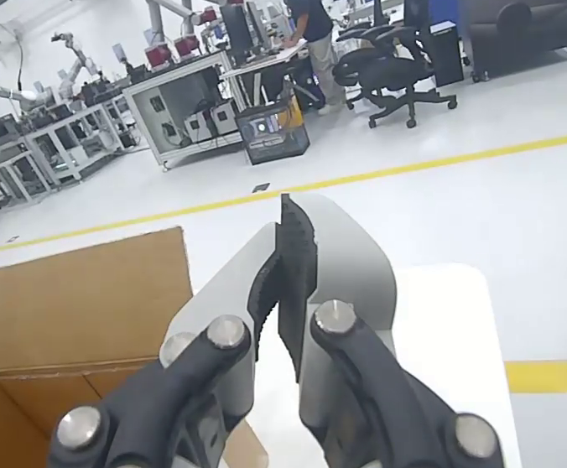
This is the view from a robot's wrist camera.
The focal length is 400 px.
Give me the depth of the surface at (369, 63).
Roughly 297 cm from the viewpoint.
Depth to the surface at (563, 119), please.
The depth is 225 cm.
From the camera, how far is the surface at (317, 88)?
Roughly 396 cm.
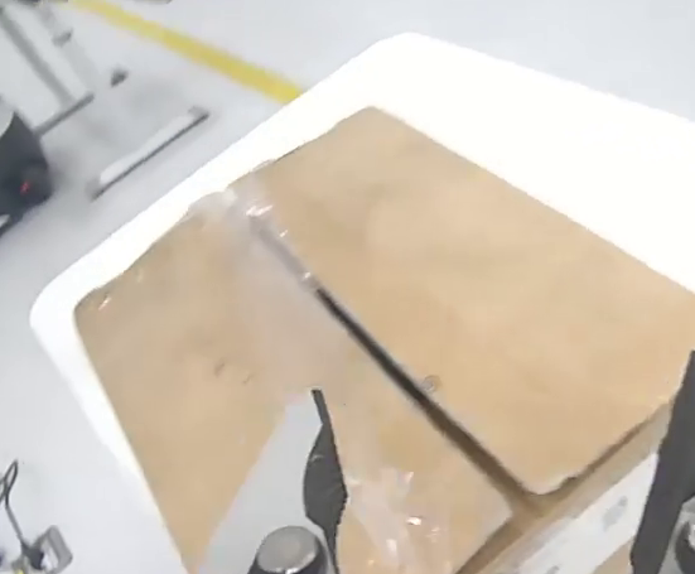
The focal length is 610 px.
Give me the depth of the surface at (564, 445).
Roughly 21 cm from the viewpoint.
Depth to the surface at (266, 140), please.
The depth is 83 cm.
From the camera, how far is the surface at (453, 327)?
Roughly 28 cm.
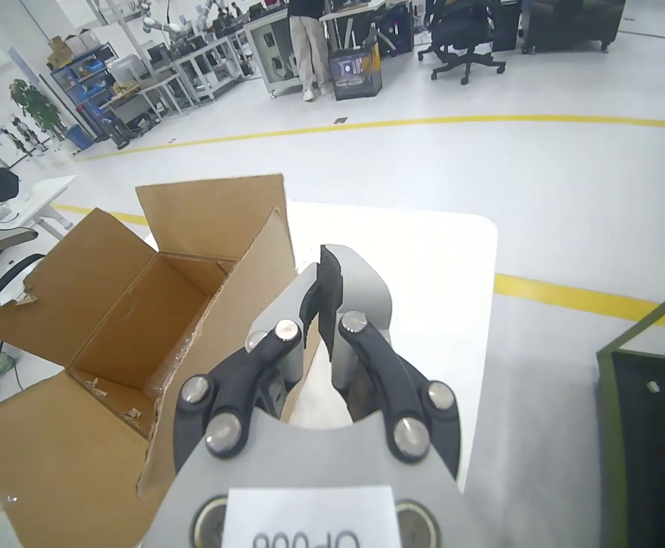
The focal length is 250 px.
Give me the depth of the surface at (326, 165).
Roughly 198 cm from the viewpoint.
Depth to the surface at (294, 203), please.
The depth is 70 cm.
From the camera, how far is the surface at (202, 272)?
Roughly 46 cm.
